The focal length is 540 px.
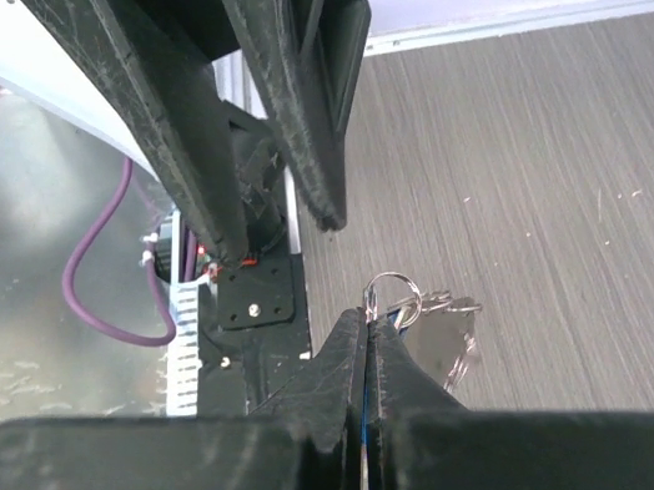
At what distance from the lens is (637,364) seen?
0.43 metres

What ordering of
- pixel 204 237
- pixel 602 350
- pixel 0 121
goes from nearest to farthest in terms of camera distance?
1. pixel 204 237
2. pixel 602 350
3. pixel 0 121

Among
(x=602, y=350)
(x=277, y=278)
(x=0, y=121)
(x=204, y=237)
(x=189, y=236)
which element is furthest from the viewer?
(x=0, y=121)

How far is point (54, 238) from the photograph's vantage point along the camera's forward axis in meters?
0.58

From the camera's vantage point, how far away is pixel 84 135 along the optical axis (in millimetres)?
641

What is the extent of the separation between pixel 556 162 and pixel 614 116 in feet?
0.30

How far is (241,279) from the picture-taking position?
0.51 meters

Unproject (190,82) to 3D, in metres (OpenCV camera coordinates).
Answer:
(-0.036, -0.043, 0.150)

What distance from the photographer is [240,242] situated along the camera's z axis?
14.1cm

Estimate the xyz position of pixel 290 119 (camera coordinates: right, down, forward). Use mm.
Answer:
(-8, -28, 121)

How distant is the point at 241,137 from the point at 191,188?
1.001 feet

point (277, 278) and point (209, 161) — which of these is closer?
point (209, 161)

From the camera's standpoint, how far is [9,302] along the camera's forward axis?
54.7cm

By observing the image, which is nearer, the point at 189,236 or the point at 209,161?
the point at 209,161

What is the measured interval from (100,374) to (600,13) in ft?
2.23

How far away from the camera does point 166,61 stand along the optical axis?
5.50 inches

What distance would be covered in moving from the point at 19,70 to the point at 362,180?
0.30 meters

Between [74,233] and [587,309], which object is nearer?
[587,309]

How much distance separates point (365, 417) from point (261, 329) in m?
0.42

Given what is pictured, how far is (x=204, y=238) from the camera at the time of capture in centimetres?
13.4

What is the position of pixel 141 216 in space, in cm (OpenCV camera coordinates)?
(-18.9, -2.9, 57.6)

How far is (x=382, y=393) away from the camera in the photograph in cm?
8.9

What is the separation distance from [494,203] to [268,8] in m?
0.44
